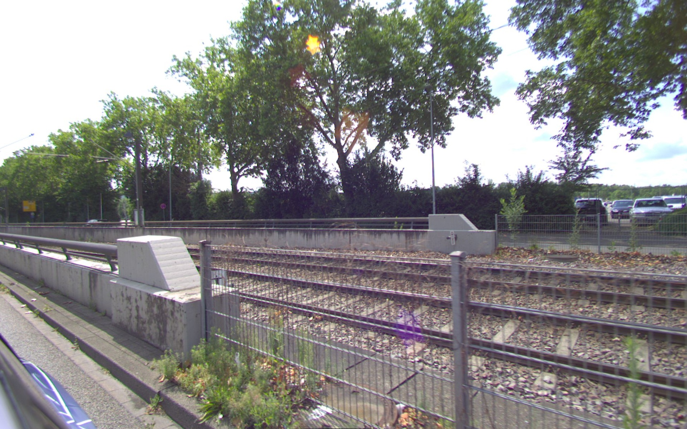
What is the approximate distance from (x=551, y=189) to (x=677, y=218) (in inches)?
208

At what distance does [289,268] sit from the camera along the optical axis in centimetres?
1037

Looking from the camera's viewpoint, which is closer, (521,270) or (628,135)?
(521,270)

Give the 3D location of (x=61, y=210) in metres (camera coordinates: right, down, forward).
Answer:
(-60.45, -0.56, 77.97)

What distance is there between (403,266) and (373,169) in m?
15.7

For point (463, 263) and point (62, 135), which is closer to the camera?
point (463, 263)

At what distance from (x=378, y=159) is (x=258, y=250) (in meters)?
11.6

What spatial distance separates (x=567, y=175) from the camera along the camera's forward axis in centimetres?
1826

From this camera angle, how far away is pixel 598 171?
55.1ft

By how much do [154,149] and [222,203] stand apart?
14.3 metres

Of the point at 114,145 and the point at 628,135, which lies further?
the point at 114,145

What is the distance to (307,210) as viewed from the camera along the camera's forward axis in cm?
3060

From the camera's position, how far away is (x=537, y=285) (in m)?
7.31

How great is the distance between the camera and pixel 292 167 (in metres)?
31.0

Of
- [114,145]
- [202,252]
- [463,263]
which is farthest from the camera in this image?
[114,145]

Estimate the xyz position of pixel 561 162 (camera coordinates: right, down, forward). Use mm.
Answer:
(11446, -2542, 18323)

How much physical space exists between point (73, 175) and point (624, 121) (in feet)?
257

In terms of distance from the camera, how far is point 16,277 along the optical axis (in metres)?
9.06

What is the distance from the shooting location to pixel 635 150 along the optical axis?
16258 millimetres

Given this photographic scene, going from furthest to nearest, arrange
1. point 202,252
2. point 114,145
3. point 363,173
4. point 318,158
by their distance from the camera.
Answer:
point 114,145, point 318,158, point 363,173, point 202,252

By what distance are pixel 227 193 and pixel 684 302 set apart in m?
37.6

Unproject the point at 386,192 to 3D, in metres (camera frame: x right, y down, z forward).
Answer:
(3.31, -1.37, 24.45)

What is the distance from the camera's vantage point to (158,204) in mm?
46208
